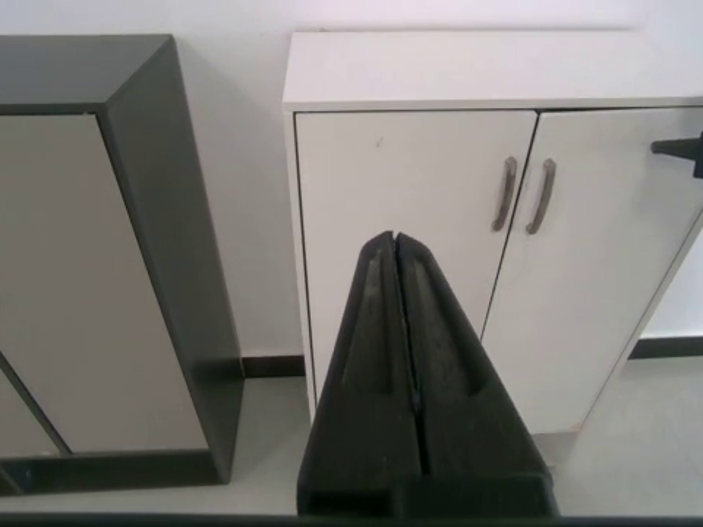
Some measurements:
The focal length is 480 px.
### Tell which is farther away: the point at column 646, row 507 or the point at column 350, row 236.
the point at column 646, row 507

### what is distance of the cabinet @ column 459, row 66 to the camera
54.1 cm

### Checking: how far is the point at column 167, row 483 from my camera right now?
89.9 cm

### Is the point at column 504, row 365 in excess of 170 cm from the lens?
no

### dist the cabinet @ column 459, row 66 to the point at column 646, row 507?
88.3 cm

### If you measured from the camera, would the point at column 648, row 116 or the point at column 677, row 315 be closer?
the point at column 648, row 116

